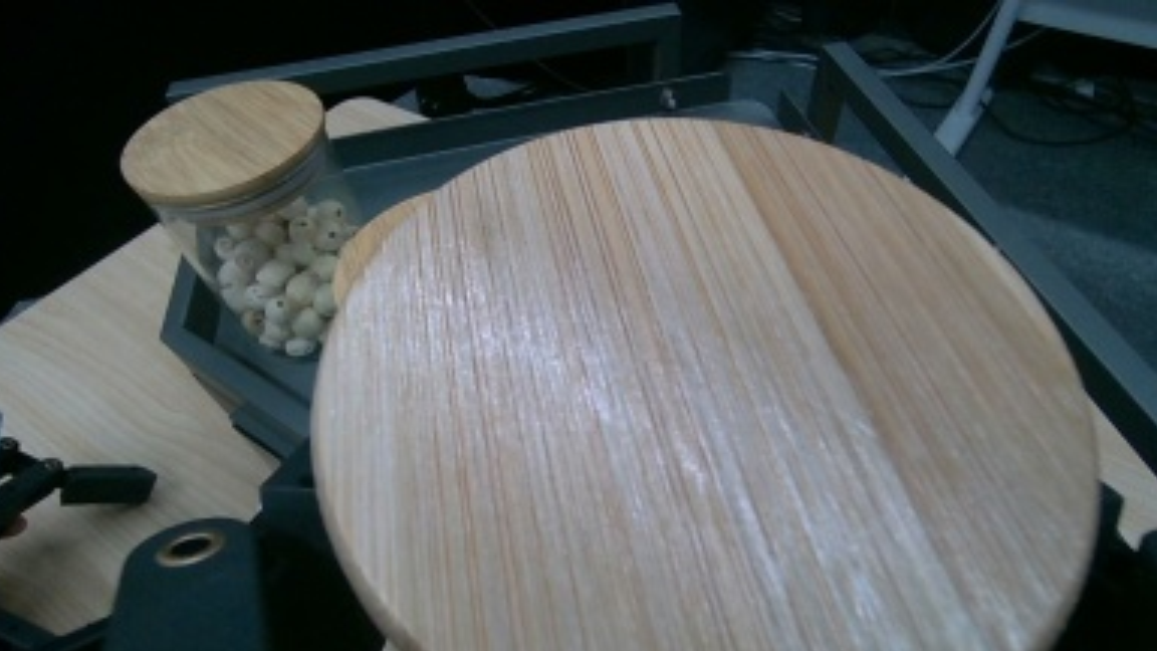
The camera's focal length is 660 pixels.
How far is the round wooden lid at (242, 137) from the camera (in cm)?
20.3
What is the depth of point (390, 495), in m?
0.064
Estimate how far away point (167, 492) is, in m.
0.371
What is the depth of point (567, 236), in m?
0.086
